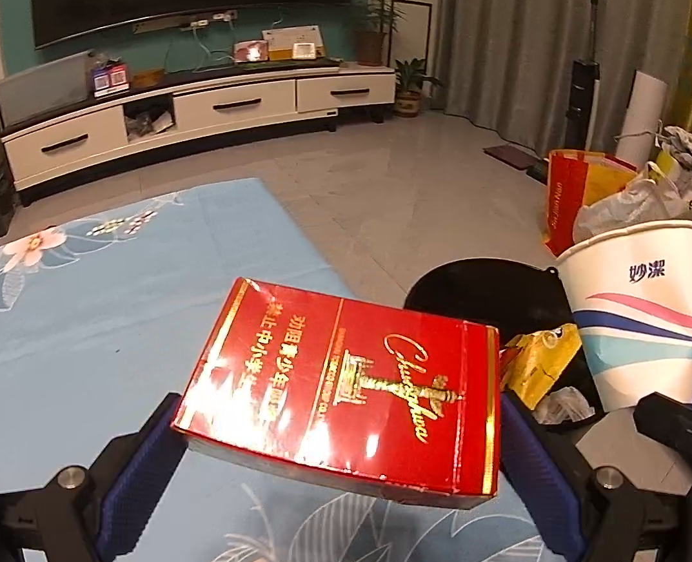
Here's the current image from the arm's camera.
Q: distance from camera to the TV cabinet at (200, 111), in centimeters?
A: 161.2 cm
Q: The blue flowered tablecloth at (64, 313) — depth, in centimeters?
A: 32.6 cm
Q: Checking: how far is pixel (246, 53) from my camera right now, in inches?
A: 70.1 in
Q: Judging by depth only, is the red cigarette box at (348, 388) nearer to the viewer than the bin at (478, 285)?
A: yes
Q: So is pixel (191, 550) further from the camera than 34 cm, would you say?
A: no
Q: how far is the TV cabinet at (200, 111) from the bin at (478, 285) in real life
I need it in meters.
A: 1.637 m
